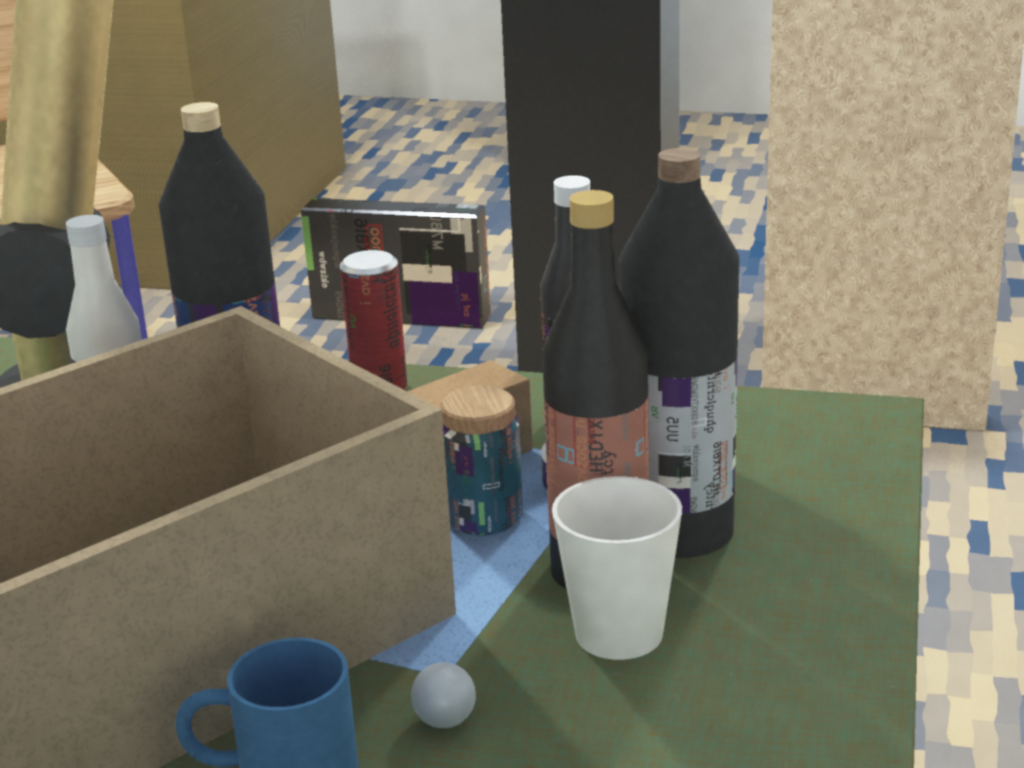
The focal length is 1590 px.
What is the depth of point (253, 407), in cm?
130.1
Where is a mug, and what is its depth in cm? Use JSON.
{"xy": [281, 729], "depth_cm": 95.8}
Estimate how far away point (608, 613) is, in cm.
109.8
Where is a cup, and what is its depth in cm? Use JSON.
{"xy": [618, 571], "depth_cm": 107.6}
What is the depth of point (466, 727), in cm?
106.0
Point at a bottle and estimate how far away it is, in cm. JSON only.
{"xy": [688, 348], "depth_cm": 115.5}
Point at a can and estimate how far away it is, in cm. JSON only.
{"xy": [374, 315], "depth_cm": 145.8}
